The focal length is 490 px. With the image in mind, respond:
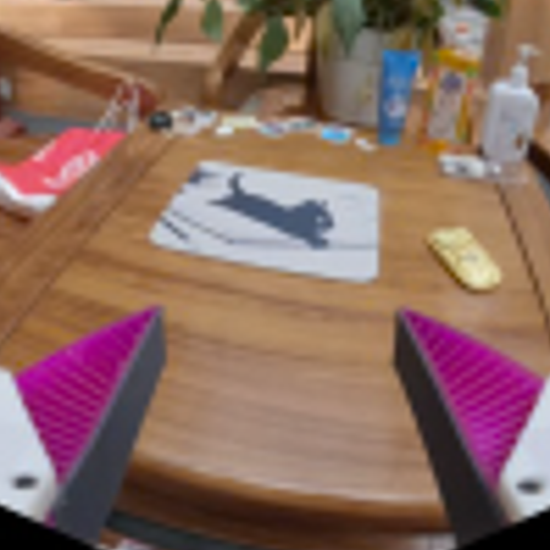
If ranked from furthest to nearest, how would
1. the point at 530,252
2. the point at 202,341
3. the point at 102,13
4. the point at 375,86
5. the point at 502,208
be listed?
the point at 102,13
the point at 375,86
the point at 502,208
the point at 530,252
the point at 202,341

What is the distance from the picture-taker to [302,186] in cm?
66.5

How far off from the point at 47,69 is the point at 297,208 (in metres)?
0.78

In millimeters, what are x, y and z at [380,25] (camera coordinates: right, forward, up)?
(265, 1056, 599)

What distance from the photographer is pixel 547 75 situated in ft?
5.18

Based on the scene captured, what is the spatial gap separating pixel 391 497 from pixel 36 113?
7.902ft

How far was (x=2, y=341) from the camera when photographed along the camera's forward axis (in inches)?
16.04

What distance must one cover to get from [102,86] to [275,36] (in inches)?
16.82

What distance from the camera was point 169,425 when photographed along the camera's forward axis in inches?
14.55

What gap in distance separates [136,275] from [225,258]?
0.10 meters

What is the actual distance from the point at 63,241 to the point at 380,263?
1.193ft

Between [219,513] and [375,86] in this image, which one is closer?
[219,513]

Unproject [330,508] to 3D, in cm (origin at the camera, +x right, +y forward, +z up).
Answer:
(3.9, 32.9, -17.8)

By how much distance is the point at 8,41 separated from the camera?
0.95 metres

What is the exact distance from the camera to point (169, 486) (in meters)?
0.34

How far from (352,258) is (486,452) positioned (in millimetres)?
463

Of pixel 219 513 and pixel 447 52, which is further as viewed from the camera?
pixel 447 52

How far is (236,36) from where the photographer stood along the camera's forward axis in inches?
48.02

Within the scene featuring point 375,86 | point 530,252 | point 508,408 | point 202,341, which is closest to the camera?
point 508,408

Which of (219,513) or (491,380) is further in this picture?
(219,513)

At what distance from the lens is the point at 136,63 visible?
179.5 centimetres

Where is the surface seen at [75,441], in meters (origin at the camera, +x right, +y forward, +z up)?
(-0.042, 0.094, -0.039)

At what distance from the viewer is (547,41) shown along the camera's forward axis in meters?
1.50
